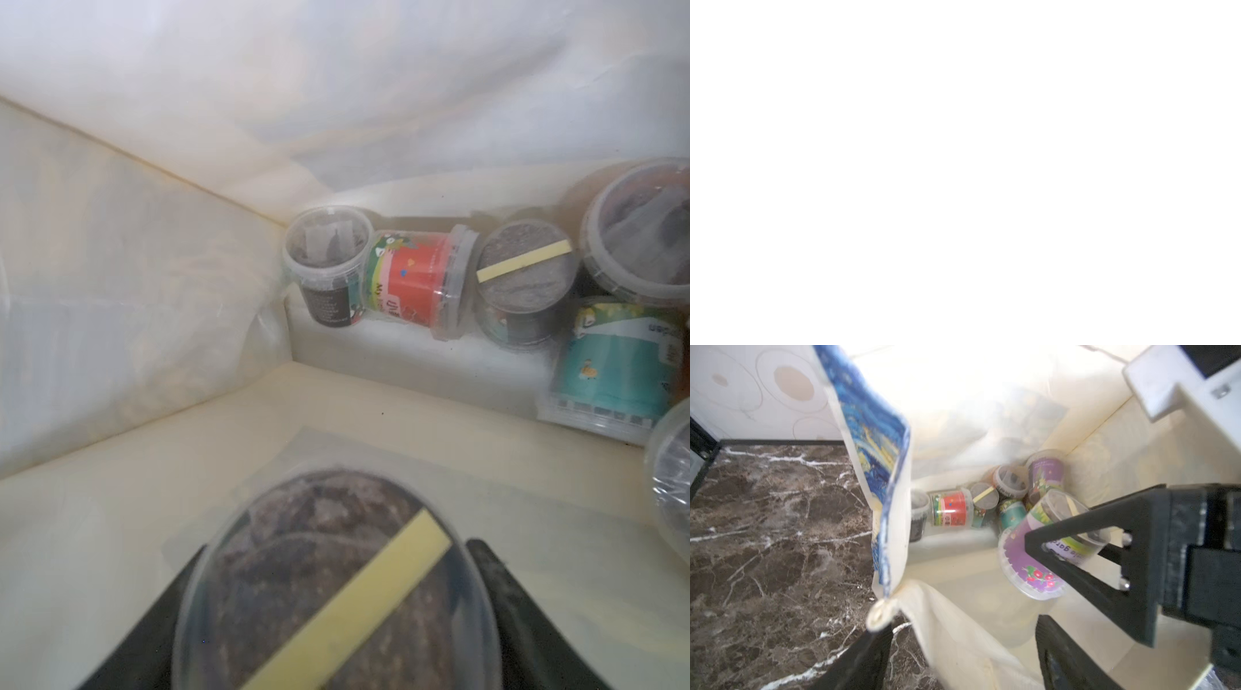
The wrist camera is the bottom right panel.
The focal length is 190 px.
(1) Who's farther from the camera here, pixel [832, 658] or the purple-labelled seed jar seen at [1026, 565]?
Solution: Pixel [832, 658] is farther.
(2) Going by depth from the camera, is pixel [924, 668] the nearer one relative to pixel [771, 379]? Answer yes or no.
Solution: yes
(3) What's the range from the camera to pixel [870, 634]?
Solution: Close to 7.9 centimetres.
